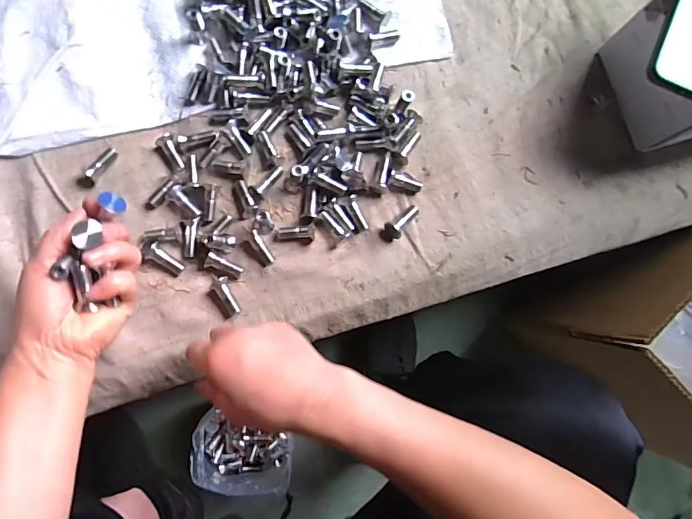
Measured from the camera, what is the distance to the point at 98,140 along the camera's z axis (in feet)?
1.380

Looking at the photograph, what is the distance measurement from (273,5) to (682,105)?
1.272 ft

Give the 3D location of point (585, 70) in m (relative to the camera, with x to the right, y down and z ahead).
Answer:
(0.256, -0.204, 0.510)

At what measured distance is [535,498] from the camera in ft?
0.873

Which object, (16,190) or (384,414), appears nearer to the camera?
(384,414)

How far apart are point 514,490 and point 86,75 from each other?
490 millimetres

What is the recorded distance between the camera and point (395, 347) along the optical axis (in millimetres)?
656

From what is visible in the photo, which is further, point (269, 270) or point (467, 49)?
point (467, 49)

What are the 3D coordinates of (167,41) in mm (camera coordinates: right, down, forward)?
(-181, -220, 448)

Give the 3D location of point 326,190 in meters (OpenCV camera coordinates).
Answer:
(-0.020, -0.066, 0.436)

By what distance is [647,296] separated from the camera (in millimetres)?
503

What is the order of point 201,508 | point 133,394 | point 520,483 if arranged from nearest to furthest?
point 520,483 < point 133,394 < point 201,508

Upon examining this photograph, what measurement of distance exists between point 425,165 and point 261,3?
8.94 inches

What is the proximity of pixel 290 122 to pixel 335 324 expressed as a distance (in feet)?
0.665

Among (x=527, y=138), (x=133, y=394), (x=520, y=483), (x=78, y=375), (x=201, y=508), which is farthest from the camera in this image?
(x=201, y=508)

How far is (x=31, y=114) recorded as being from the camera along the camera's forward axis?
414 mm

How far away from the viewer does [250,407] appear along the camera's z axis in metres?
0.295

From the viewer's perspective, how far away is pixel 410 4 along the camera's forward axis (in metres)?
0.484

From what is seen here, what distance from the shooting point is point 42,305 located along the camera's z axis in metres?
0.293

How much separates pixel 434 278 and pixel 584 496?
21.9cm

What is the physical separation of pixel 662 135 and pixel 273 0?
1.296 ft

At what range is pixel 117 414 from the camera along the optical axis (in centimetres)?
63.5

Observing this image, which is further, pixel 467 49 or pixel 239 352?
pixel 467 49
